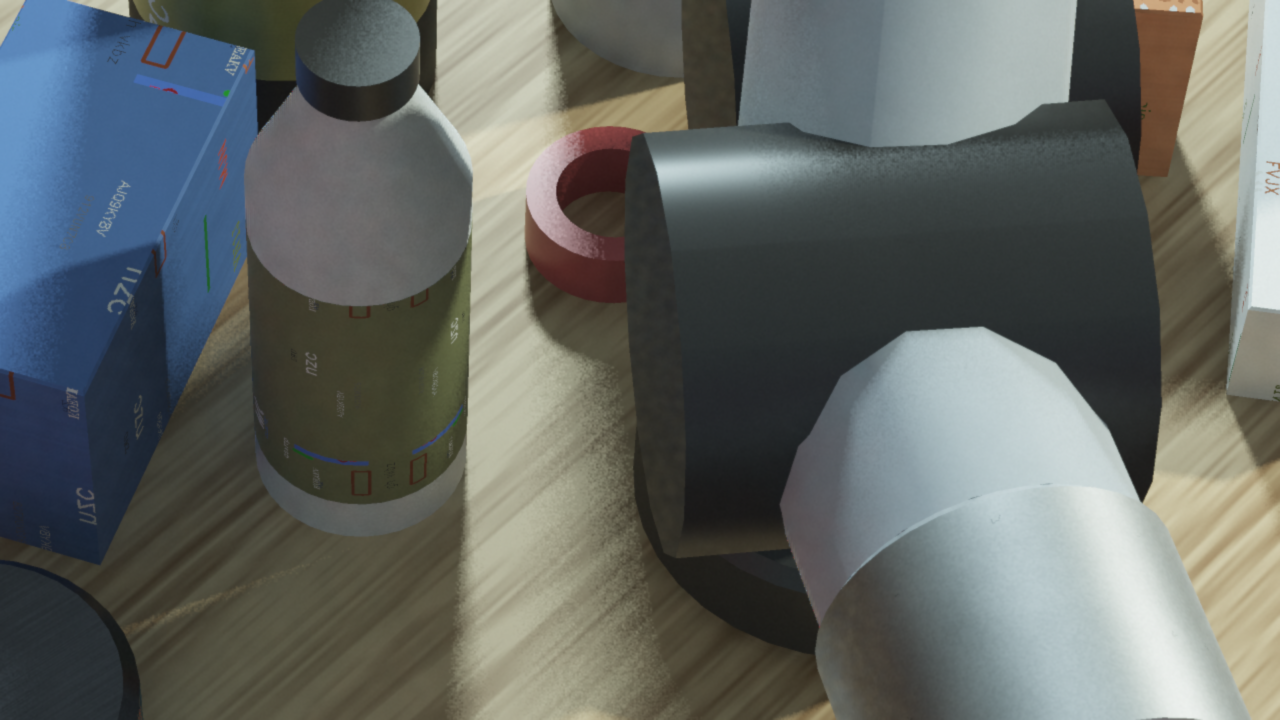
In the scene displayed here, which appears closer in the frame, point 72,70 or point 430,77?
point 72,70

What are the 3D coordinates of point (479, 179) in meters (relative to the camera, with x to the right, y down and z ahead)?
(-0.046, -0.051, 1.225)

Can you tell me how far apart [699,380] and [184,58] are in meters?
0.35

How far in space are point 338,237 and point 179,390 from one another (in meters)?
0.13

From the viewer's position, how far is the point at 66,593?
109.1 centimetres

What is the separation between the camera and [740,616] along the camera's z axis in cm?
112.6

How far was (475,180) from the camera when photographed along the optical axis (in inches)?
48.21

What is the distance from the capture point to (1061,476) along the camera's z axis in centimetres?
81.6

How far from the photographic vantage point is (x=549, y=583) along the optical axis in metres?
1.14

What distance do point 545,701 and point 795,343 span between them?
1.004ft

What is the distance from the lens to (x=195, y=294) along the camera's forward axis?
1.16m

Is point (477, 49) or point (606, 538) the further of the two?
point (477, 49)

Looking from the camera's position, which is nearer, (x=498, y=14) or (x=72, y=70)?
(x=72, y=70)

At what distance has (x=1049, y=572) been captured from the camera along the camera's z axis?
2.608 feet

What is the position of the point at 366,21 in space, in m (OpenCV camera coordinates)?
(-0.066, -0.081, 1.035)

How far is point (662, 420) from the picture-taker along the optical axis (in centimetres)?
86.9

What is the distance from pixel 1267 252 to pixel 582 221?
0.19 m

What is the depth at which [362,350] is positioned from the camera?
1.08 meters

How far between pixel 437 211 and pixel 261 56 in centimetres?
14.4

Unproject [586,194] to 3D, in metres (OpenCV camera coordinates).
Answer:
(-0.015, -0.047, 1.223)

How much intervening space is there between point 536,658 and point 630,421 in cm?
8.2

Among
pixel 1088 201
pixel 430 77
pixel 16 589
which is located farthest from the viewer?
pixel 430 77

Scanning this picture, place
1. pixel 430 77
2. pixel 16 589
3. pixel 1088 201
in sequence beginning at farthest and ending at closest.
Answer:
pixel 430 77
pixel 16 589
pixel 1088 201
